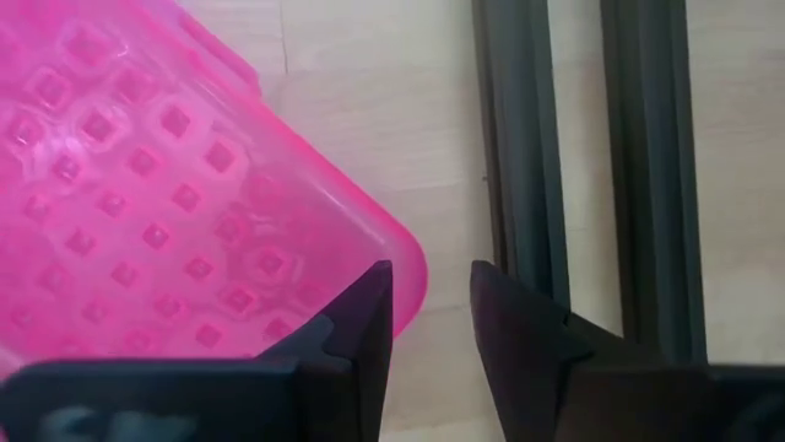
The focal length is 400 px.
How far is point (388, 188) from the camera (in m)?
0.147
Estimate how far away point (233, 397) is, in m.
0.035
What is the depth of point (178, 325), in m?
0.128
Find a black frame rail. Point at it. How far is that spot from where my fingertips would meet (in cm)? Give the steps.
Where the fingertips would meet: at (430, 287), depth ≈ 10.9 cm
Black frame rail: at (529, 160), depth ≈ 14.0 cm
Ahead = object depth − fingertip depth = 14.0 − 10.9 = 3.1 cm
Right of the fingertips ≈ 3.8 cm
Down from the fingertips ≈ -3.9 cm
Straight-line distance = √(ahead² + right² + down²) = √(3.1² + 3.8² + (-3.9)²) = 6.3 cm
